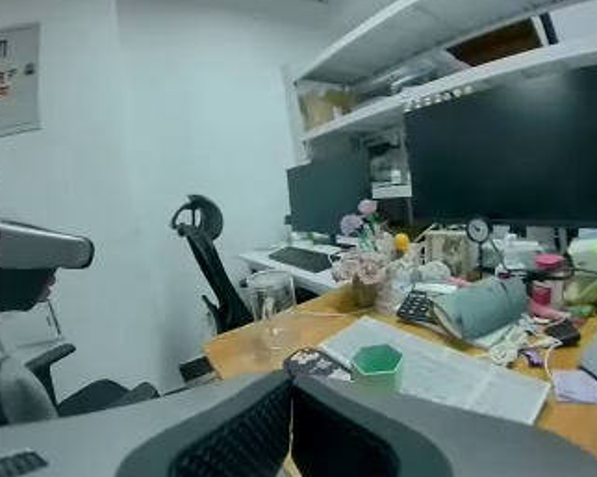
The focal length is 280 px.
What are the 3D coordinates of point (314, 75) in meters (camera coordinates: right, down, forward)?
(0.107, -1.076, 1.682)

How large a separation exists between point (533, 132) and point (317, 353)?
711 millimetres

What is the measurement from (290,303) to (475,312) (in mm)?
377

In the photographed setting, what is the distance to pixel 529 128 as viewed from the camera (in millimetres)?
538

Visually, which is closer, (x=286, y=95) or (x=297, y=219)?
(x=297, y=219)

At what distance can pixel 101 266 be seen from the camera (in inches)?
46.18

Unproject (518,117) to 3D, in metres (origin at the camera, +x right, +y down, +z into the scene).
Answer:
(0.540, -0.294, 0.552)

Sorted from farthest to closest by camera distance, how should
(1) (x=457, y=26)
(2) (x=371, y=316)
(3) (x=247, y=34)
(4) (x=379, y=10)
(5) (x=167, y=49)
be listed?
1. (4) (x=379, y=10)
2. (3) (x=247, y=34)
3. (5) (x=167, y=49)
4. (1) (x=457, y=26)
5. (2) (x=371, y=316)

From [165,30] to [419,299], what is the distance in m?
1.850

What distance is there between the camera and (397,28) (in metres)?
1.169

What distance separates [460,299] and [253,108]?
5.357 ft

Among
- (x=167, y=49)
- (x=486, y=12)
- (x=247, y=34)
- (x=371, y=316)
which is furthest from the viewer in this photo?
(x=247, y=34)

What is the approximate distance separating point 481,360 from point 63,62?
6.062 ft

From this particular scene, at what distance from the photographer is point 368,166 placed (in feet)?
3.584

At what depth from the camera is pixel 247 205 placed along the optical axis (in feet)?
5.541

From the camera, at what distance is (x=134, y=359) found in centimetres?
129.0

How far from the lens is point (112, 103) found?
114.2cm

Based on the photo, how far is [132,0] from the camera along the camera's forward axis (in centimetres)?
116.9

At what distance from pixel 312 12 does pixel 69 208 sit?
225.5cm

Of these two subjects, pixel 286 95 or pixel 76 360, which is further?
pixel 286 95

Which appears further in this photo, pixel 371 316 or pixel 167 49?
pixel 167 49

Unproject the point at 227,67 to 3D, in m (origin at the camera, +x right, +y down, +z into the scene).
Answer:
(-0.442, -1.067, 1.551)

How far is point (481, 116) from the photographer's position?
0.629 meters
